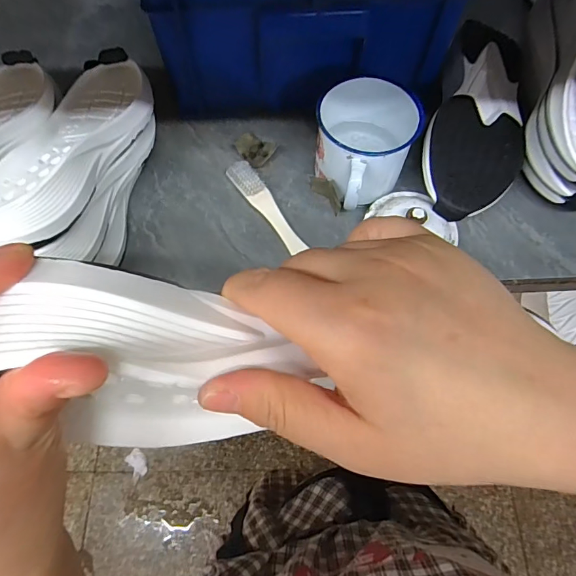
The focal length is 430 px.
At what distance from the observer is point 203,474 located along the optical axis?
4.165ft

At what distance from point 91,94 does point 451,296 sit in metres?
0.507

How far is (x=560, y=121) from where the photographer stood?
41.9 cm

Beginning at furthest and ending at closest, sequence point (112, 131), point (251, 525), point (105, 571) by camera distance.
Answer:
1. point (105, 571)
2. point (251, 525)
3. point (112, 131)

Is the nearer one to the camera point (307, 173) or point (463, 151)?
point (463, 151)

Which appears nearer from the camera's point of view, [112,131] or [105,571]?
[112,131]

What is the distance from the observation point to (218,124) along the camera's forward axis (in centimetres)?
54.7

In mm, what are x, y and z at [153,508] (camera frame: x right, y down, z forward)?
(-386, 635, 1222)

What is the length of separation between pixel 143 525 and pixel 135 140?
1154 millimetres

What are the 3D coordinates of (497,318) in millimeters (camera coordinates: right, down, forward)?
(68, 10, 138)

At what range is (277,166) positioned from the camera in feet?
1.707

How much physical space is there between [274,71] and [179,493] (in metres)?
1.171

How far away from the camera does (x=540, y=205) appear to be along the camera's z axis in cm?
49.0

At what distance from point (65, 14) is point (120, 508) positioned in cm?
121.3

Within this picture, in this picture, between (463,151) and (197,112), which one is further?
(197,112)

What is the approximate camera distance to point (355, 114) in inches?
18.59

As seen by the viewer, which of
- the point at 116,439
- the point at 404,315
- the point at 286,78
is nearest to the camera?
the point at 404,315

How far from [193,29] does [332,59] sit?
0.500 ft

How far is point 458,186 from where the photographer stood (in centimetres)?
44.7

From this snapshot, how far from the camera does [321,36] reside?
1.493 ft

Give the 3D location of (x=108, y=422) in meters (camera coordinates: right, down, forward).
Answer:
(-0.082, 0.062, 0.195)

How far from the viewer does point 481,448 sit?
12.7 centimetres

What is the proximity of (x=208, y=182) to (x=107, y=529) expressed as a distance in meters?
1.155
